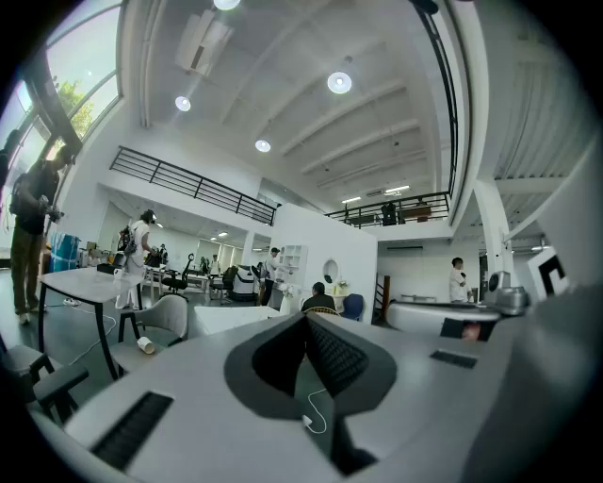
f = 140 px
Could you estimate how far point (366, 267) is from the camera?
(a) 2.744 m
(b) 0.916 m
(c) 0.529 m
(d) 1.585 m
(a)
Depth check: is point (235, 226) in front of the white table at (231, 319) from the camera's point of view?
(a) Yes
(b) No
(b)
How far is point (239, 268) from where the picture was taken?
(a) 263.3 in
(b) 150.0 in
(b)
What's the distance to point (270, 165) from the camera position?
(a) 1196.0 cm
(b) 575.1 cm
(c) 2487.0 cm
(b)
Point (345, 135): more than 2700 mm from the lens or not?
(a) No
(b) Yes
(b)
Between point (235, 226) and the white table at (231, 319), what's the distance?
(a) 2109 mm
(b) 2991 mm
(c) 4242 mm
(c)
